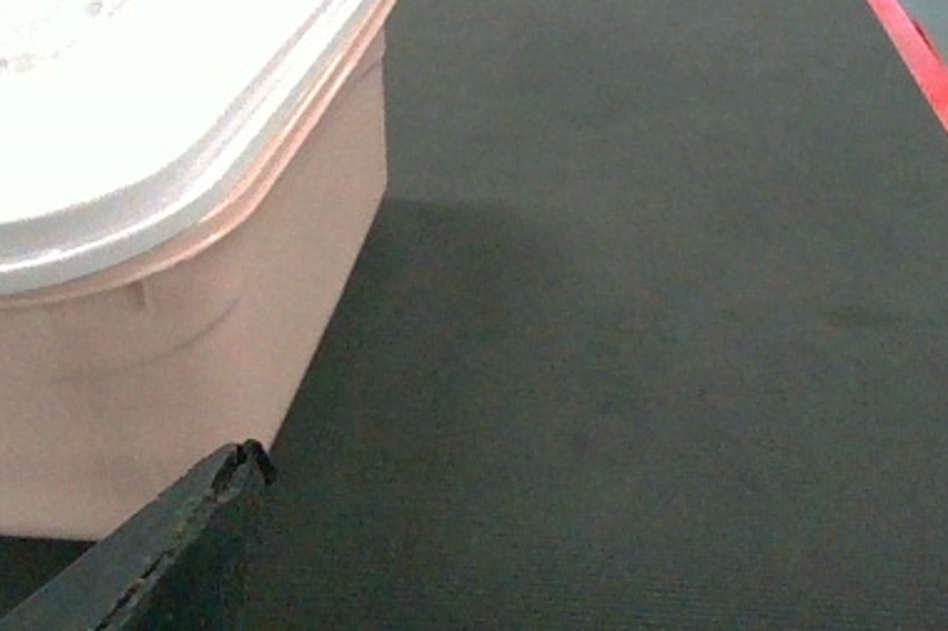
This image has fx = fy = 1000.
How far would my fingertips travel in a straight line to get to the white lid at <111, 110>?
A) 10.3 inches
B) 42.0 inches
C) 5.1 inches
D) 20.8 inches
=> A)
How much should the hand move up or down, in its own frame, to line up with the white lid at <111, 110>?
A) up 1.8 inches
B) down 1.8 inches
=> B)
